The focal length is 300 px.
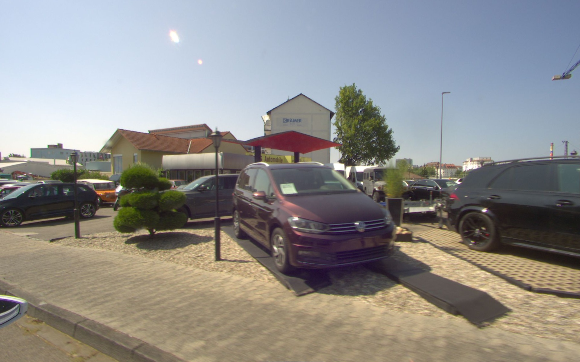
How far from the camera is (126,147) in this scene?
1315 inches

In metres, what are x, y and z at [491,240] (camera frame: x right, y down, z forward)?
(3.80, 0.99, 5.62)

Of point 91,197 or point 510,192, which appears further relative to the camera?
point 91,197

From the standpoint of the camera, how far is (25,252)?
664 centimetres

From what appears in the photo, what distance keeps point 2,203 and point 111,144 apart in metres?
26.2

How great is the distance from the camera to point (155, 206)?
6687 millimetres

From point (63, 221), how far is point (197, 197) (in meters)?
6.57

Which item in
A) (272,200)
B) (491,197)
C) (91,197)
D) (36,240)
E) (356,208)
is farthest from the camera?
(91,197)

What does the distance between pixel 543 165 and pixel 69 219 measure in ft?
52.8

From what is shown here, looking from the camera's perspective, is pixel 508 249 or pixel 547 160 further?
pixel 508 249

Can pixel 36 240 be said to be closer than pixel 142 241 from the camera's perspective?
No

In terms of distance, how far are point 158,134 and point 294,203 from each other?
36959 mm

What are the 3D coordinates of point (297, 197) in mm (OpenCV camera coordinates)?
(105, 157, 4447)

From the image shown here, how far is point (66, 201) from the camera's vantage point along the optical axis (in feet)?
41.0

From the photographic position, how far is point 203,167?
25.2 m

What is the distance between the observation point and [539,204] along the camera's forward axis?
4.91 m

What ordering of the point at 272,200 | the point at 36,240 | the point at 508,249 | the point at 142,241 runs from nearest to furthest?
1. the point at 272,200
2. the point at 508,249
3. the point at 142,241
4. the point at 36,240

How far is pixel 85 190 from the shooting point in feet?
43.7

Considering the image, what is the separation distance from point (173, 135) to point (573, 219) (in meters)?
45.5

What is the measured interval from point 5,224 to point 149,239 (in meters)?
8.03

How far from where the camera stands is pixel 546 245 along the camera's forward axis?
484 cm

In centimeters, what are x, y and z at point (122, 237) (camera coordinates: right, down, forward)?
(-427, 124, 754)

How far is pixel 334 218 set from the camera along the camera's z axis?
12.7ft
